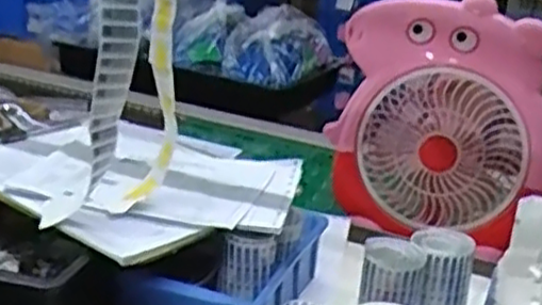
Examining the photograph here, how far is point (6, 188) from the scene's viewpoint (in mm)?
629

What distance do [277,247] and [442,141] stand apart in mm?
290

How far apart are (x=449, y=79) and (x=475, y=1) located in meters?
0.085

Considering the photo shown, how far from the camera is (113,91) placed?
1.728ft

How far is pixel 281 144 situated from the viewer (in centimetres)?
121.9

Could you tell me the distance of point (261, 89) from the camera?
1.393 m

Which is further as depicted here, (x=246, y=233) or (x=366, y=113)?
(x=366, y=113)

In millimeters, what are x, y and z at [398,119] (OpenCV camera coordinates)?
(146, -37, 867)

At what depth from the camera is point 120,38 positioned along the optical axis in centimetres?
51.6

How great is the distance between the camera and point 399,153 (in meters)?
0.867

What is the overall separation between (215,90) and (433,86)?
1.831 ft

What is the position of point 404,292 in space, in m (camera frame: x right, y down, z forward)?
(0.107, 0.112, 0.606)

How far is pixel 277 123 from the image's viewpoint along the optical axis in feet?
4.938

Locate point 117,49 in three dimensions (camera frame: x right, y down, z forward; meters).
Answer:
(-0.106, -0.071, 0.518)

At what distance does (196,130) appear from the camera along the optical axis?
1.297 m

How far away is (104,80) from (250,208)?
17.2cm

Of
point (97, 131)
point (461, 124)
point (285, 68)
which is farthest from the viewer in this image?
point (285, 68)

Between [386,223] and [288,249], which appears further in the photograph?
[386,223]

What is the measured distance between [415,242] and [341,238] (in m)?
0.171

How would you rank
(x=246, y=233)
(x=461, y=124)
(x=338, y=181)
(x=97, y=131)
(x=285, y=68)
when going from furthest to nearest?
(x=285, y=68) → (x=338, y=181) → (x=461, y=124) → (x=246, y=233) → (x=97, y=131)

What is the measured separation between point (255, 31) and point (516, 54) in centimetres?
74.9

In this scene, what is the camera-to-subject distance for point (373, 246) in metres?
0.625

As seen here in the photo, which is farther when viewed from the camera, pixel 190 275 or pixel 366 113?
pixel 366 113
